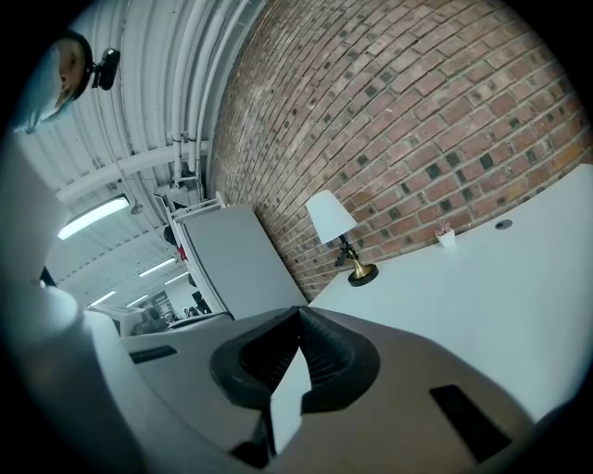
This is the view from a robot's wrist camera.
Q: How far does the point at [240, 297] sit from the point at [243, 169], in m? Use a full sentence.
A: A straight line from the point at [243, 169] to the point at [240, 297] would be 0.995 m long.
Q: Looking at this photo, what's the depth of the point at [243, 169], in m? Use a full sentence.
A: From the lens, the point at [243, 169] is about 1.076 m away.
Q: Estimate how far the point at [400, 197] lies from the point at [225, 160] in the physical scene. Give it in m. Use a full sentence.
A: Measured in 3D, the distance from the point at [225, 160] to the point at [400, 197] is 1.541 m.
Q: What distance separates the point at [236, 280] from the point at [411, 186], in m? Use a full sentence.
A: As the crow flies, the point at [236, 280] to the point at [411, 186] is 0.982 m.
